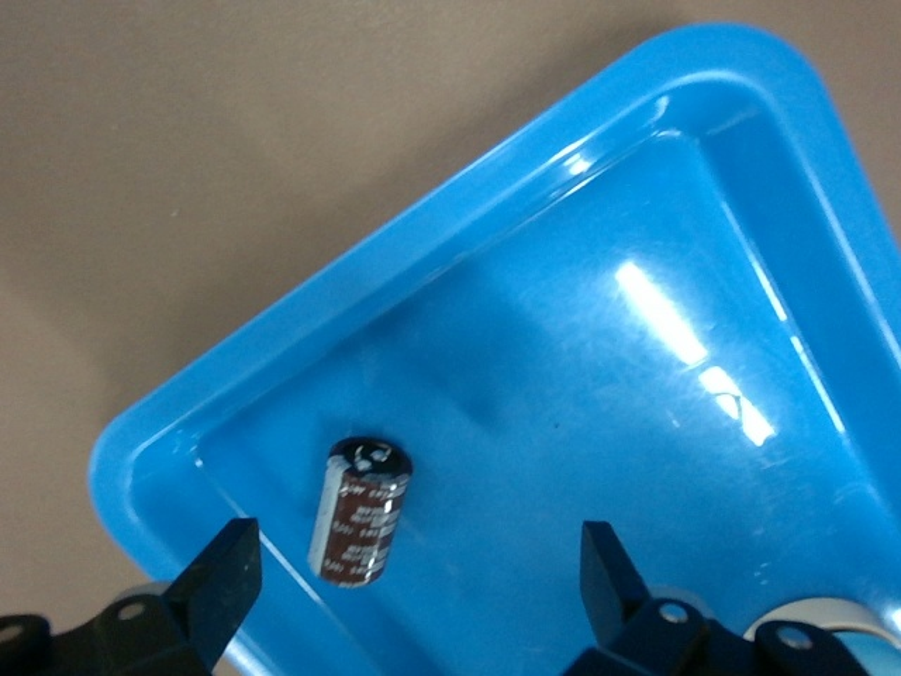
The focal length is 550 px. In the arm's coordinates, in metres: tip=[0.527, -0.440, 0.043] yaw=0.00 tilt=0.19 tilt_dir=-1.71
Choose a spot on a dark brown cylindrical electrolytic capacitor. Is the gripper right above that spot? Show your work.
Dark brown cylindrical electrolytic capacitor: at (368, 471)
Going straight down, the gripper lands at: (431, 471)
Error right in the picture ≈ -0.020 m
Error up in the picture ≈ 0.012 m
Picture right, in the arm's axes = (cos(yaw), sin(yaw)) = (cos(0.00), sin(0.00)) = (1.000, 0.000)
Picture up, in the arm's axes = (-sin(yaw), cos(yaw)) = (0.000, 1.000)
Move = error right × picture right + error up × picture up = -0.020 × (1.000, 0.000) + 0.012 × (0.000, 1.000) = (-0.020, 0.012) m
New position = tip + move = (0.527, -0.440) + (-0.020, 0.012) = (0.507, -0.428) m
Distance to move = √((-0.020)² + 0.012²) = 0.023 m
Lined up (within 0.02 m)? 0.023 ≥ 0.02, so no
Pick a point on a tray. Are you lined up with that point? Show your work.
Tray: at (629, 324)
Going straight down, the gripper lands at: (431, 471)
Error right in the picture ≈ 0.071 m
Error up in the picture ≈ 0.058 m
Picture right, in the arm's axes = (cos(yaw), sin(yaw)) = (cos(0.00), sin(0.00)) = (1.000, 0.000)
Picture up, in the arm's axes = (-sin(yaw), cos(yaw)) = (0.000, 1.000)
Move = error right × picture right + error up × picture up = 0.071 × (1.000, 0.000) + 0.058 × (0.000, 1.000) = (0.071, 0.058) m
New position = tip + move = (0.527, -0.440) + (0.071, 0.058) = (0.598, -0.382) m
Distance to move = √(0.071² + 0.058²) = 0.092 m
Lined up (within 0.02 m)? 0.092 ≥ 0.02, so no
